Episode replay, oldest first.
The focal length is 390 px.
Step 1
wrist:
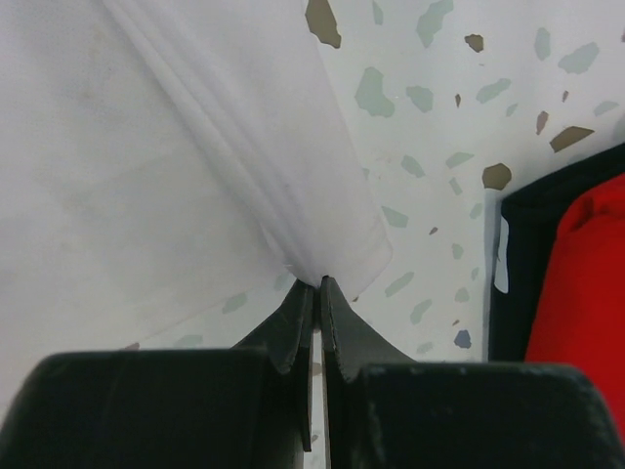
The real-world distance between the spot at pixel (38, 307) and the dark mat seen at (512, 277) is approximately 8.9in.
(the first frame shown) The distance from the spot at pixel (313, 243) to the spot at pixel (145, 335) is 3.5in.
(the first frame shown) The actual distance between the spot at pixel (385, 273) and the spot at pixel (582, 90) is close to 5.2in.
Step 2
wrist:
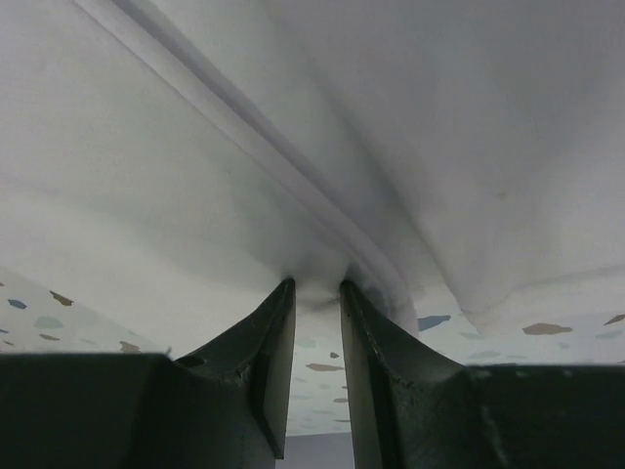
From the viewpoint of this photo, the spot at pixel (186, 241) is 5.4in away.
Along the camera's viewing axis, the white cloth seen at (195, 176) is 4.5in out.
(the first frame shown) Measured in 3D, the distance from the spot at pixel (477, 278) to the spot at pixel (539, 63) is 4.6in.
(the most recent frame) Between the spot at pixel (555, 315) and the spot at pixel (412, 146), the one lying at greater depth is the spot at pixel (555, 315).
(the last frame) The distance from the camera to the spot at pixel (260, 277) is 6.0in.
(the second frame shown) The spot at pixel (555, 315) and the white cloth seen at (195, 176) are 5.8in apart.
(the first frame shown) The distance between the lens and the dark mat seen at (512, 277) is 8.1in.
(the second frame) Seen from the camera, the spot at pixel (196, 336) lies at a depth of 7.8in.
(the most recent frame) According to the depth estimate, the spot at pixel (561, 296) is 5.6in from the camera.
